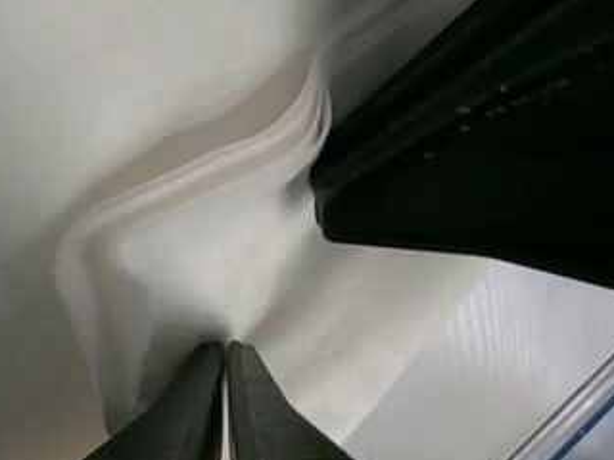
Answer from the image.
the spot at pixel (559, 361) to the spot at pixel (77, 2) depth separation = 26.1 cm.
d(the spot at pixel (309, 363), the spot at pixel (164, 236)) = 7.1 cm.
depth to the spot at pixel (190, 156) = 11.8 cm.
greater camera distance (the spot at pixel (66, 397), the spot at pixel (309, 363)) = The spot at pixel (309, 363).
